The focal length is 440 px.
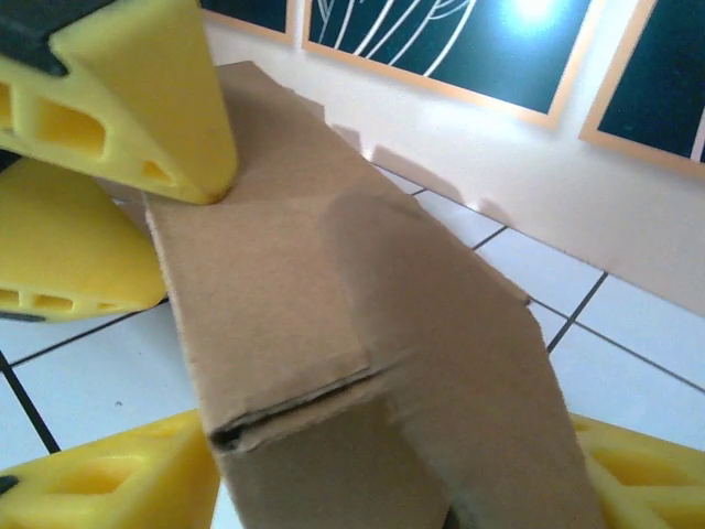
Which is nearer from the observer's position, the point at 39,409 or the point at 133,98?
the point at 133,98

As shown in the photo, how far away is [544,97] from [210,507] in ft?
1.319

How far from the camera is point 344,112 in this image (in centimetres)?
53.2

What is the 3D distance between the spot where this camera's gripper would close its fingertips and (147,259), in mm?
85

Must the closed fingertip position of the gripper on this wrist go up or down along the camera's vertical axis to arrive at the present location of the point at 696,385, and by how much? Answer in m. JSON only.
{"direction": "down", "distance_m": 0.043}

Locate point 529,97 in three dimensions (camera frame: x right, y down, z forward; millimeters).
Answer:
(157, -152, 384)

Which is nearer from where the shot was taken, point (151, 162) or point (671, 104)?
point (151, 162)

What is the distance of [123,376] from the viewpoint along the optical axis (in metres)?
0.231

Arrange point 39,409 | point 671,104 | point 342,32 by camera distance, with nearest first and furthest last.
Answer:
point 39,409 → point 671,104 → point 342,32

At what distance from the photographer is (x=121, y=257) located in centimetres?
12.9

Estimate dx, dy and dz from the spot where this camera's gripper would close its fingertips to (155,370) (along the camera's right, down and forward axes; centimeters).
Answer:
(-10.9, 2.1, 14.3)

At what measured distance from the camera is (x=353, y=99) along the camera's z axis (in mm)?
515

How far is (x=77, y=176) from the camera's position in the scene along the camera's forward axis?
0.438 ft

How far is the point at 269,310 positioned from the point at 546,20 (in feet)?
1.312

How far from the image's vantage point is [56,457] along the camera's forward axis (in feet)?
0.231

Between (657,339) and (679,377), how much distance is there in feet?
0.117

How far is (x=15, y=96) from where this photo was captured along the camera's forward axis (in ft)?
0.214

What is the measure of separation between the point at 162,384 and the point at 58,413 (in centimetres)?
4.7

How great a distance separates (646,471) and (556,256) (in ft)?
1.206

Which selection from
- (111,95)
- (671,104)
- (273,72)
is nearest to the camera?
(111,95)

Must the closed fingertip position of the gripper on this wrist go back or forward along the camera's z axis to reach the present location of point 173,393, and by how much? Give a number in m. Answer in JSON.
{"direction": "forward", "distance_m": 0.133}

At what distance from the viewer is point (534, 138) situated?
0.393 metres

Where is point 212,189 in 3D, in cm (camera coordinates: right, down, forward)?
(-2.8, -1.6, 8.7)

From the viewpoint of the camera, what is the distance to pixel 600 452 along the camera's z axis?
6.9cm

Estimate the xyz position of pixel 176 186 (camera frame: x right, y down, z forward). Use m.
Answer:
(-0.034, -0.016, 0.083)

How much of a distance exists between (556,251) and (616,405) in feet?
0.591

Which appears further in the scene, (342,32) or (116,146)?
(342,32)
